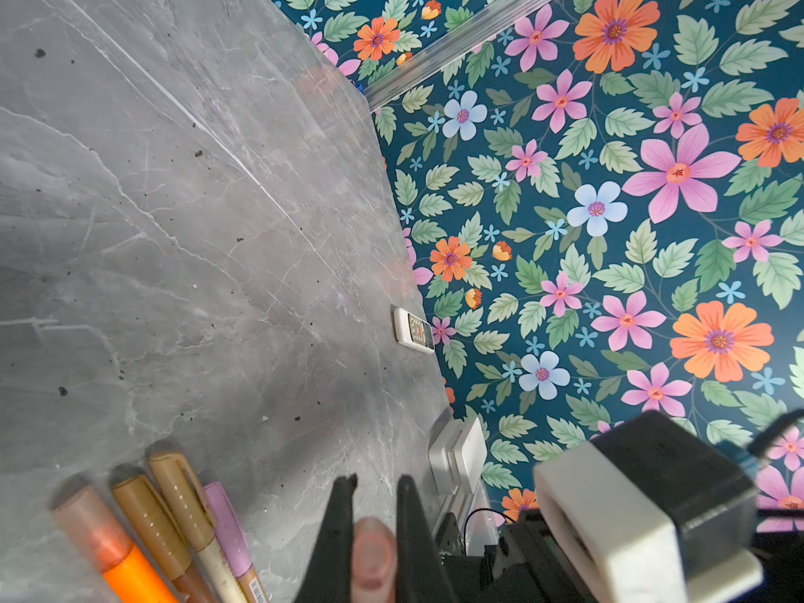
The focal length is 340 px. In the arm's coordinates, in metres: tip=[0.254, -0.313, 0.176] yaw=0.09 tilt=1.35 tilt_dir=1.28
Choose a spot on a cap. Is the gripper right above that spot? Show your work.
Cap: pixel (232, 538)
Spot straight below the gripper: (98, 529)
Gap right in the picture ≈ 0.077 m
Gap up in the picture ≈ 0.003 m
Picture right, in the arm's axes = (cos(yaw), sin(yaw)) = (cos(0.09), sin(0.09)) = (0.996, 0.090)
Picture up, in the arm's axes = (-sin(yaw), cos(yaw)) = (-0.090, 0.996)
Move = gap right × picture right + gap up × picture up = 0.077 × (0.996, 0.090) + 0.003 × (-0.090, 0.996) = (0.076, 0.010) m
Goal = tip + move = (0.254, -0.313) + (0.076, 0.010) = (0.330, -0.303) m
Length of the move = √(0.076² + 0.010²) = 0.077 m
Lined up (within 0.02 m)? 0.077 ≥ 0.02, so no
